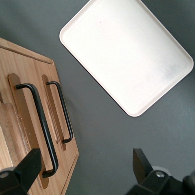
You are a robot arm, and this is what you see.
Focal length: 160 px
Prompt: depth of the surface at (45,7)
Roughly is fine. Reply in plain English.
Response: The surface at (45,7) sits about 50 cm away.

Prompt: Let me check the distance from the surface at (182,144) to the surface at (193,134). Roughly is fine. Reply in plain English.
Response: It's about 5 cm.

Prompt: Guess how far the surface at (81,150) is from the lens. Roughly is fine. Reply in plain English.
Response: Roughly 56 cm.

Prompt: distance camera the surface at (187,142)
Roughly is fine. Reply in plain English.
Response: 53 cm.

